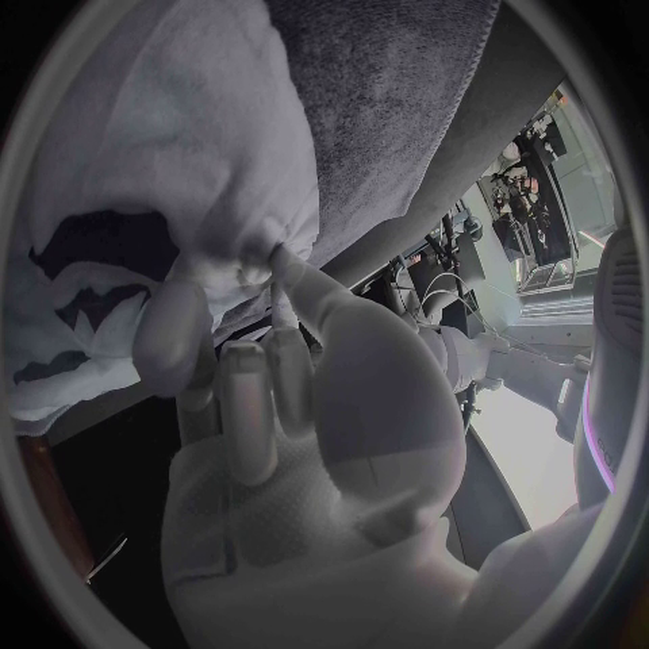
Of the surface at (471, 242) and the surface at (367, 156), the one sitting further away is the surface at (471, 242).
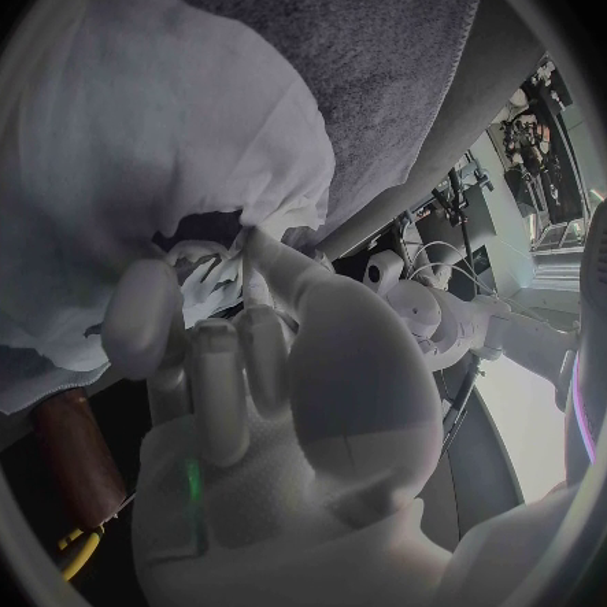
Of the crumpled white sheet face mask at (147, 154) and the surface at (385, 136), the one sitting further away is the surface at (385, 136).
